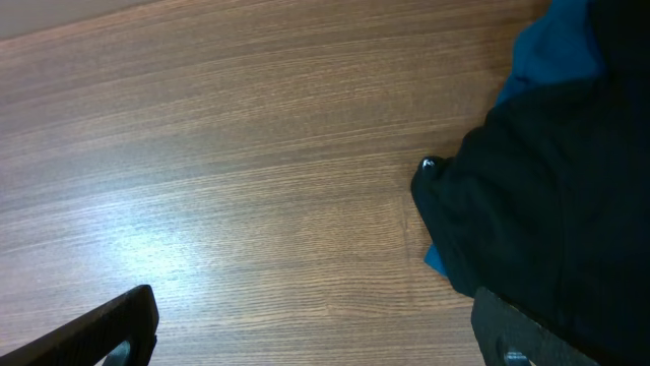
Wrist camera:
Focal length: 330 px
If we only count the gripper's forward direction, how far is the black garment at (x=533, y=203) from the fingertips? 16.3 cm
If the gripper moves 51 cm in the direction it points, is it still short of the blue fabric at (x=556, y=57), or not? no
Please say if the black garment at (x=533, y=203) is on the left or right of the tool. right
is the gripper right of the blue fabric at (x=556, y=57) no
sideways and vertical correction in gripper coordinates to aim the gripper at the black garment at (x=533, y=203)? 17.0 cm to the right, 5.5 cm down
